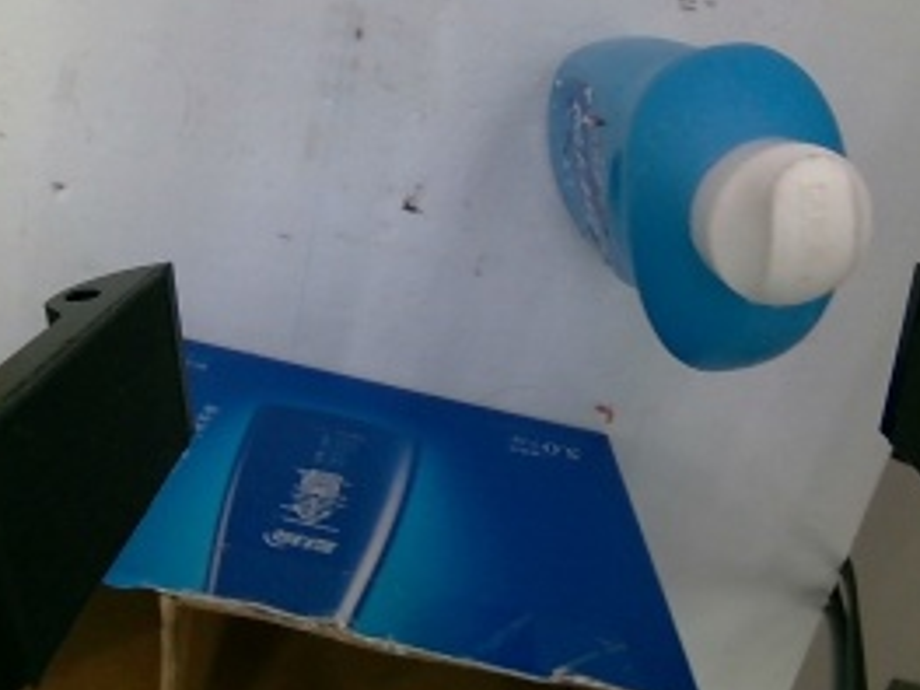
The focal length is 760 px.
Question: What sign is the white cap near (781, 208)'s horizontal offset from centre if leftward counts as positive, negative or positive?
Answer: negative

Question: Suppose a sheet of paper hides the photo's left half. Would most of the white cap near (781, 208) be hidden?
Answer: no

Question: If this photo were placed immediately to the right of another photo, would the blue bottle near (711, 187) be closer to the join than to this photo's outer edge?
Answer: no

